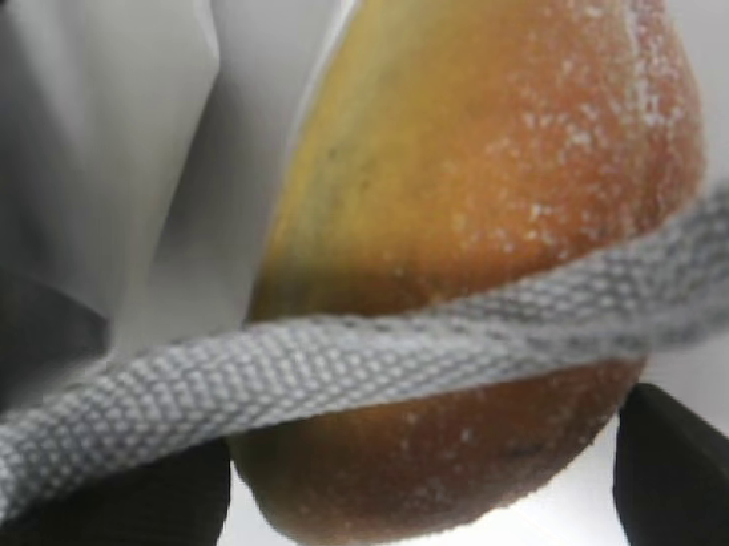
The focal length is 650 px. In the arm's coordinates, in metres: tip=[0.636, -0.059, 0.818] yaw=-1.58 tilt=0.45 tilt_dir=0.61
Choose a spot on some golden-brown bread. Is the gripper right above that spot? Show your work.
Golden-brown bread: pixel (479, 199)
Spot straight below the gripper: (422, 431)
Offset right in the picture ≈ 0.016 m
Offset up in the picture ≈ 0.040 m
Picture right, in the arm's axes = (cos(yaw), sin(yaw)) = (cos(-1.58), sin(-1.58)) = (-0.009, -1.000)
Picture up, in the arm's axes = (-sin(yaw), cos(yaw)) = (1.000, -0.009)
Move = offset right · picture right + offset up · picture up = 0.016 · (-0.009, -1.000) + 0.040 · (1.000, -0.009) = (0.040, -0.016) m
Goal = tip + move = (0.636, -0.059) + (0.040, -0.016) = (0.676, -0.075) m
Distance to move = √(0.040² + (-0.016)²) = 0.043 m
Lined up (within 0.02 m)? 0.043 ≥ 0.02, so no
